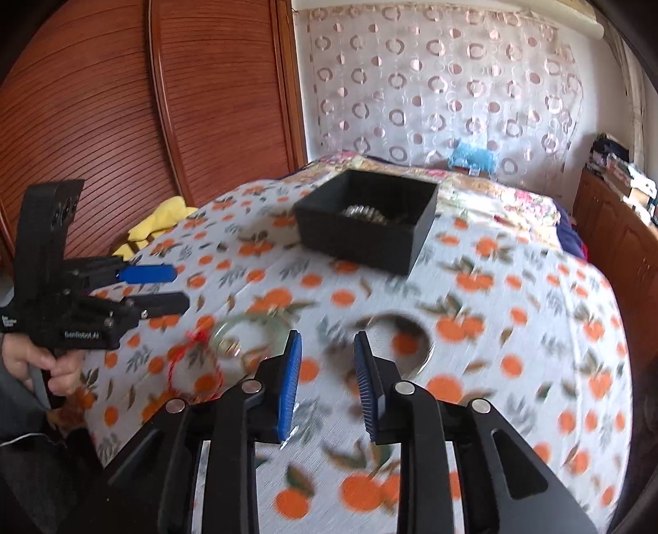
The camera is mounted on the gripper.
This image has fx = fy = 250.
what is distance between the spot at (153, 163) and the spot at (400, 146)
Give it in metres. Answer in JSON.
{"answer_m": 1.8}

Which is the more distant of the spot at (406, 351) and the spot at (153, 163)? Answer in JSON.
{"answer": "spot at (153, 163)"}

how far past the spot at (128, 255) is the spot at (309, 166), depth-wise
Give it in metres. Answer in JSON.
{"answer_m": 0.9}

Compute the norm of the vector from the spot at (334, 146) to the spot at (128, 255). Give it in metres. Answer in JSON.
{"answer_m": 2.1}

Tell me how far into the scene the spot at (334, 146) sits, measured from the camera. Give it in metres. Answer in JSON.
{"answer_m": 2.1}

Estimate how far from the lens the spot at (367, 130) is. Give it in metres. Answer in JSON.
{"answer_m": 1.9}

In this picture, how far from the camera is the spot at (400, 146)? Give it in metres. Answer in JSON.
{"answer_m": 1.8}

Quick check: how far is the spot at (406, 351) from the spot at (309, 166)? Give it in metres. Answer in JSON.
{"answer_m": 1.4}

